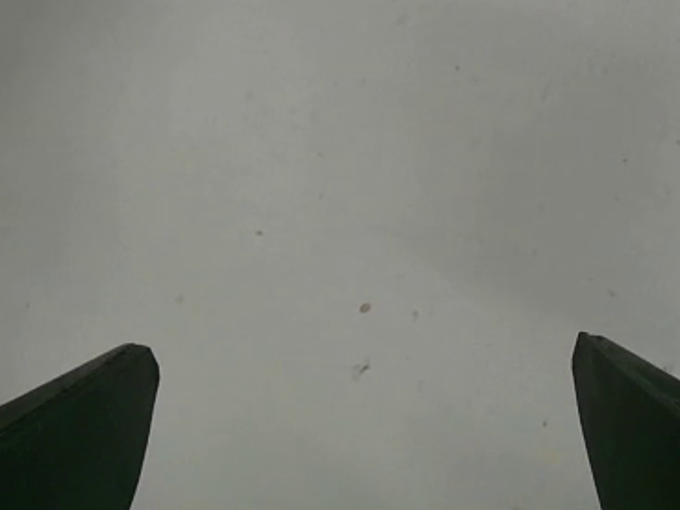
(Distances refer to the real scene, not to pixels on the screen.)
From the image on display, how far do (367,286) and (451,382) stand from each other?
5.8cm

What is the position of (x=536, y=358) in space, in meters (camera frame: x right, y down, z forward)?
(0.079, 0.041, 0.288)

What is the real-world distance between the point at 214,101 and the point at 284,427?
174 millimetres

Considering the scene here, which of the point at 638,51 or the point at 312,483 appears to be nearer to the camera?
the point at 638,51

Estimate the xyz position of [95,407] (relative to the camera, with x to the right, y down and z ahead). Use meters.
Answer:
(-0.040, 0.025, 0.122)

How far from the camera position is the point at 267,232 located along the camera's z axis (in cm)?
36.1

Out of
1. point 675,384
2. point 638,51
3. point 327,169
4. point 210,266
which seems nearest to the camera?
point 675,384

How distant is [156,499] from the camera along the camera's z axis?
0.368m

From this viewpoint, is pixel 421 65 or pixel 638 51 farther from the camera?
pixel 421 65

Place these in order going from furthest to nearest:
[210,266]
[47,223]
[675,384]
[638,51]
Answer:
[47,223]
[210,266]
[638,51]
[675,384]

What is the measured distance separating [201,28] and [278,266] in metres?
0.146

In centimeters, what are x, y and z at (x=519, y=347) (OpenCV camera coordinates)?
(7.3, 3.7, 29.2)

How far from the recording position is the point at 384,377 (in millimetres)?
319

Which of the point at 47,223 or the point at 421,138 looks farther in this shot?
the point at 47,223

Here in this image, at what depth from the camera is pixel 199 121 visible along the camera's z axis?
1.295 feet

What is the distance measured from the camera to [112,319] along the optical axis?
15.80 inches

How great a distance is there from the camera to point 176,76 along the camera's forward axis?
1.337 ft

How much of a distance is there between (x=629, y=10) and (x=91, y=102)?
0.985ft

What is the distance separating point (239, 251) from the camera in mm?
368

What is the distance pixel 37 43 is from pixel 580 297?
37.1 cm

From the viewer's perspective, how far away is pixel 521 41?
1.027 ft

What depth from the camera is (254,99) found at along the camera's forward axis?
37.9cm

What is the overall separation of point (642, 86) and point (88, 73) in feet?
1.032
